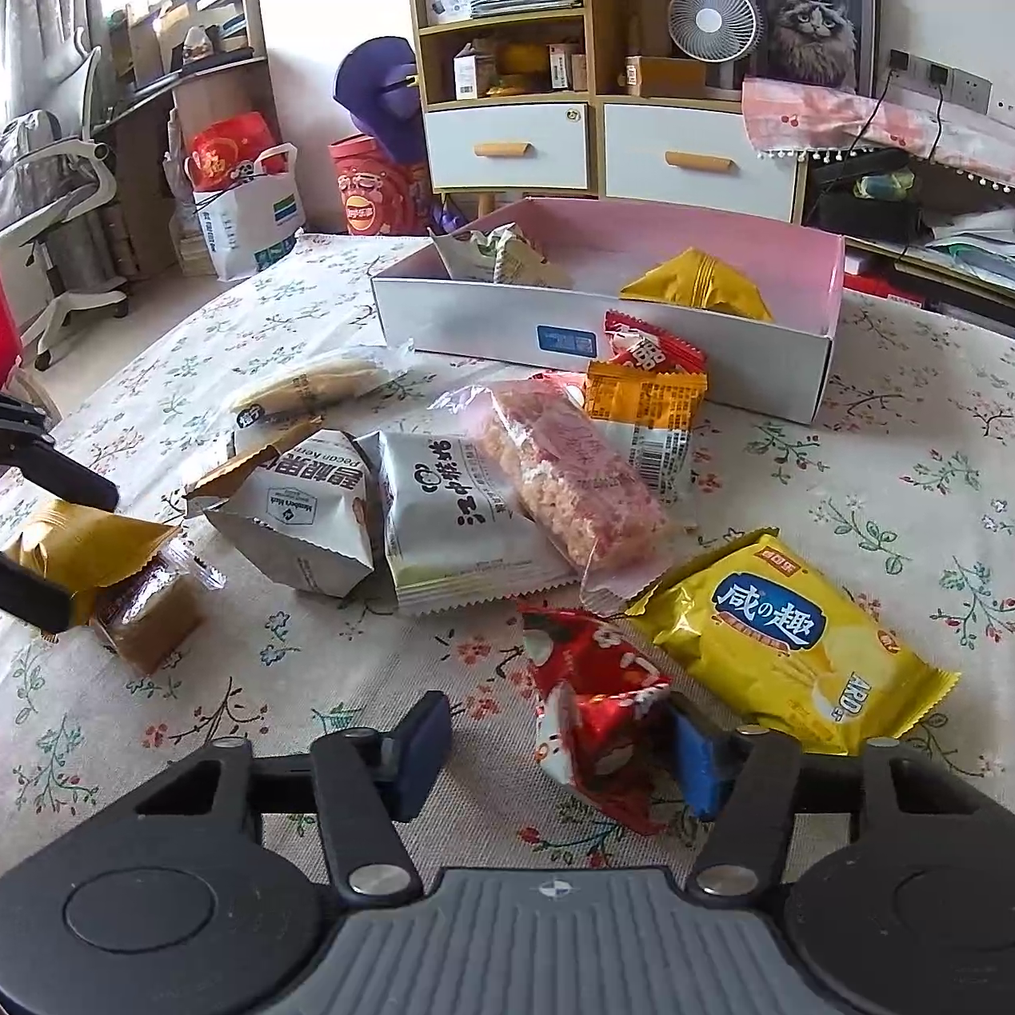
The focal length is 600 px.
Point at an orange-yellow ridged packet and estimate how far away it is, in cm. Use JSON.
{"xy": [748, 617], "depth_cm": 16.3}
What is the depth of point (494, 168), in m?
1.031
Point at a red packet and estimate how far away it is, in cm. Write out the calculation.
Position in the image: (601, 693)
Opposite edges: (537, 725), (660, 712)
Apparent size = sqrt((660 - 537)^2 + (725 - 712)^2) = 124 px
True size ≈ 2.6 cm
Distance = focal length * true size / apparent size = 600 * 2.6 / 124 = 12.6 cm
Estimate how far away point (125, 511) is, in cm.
25.5
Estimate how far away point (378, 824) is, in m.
0.067
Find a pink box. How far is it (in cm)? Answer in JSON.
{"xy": [765, 368], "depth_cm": 24.7}
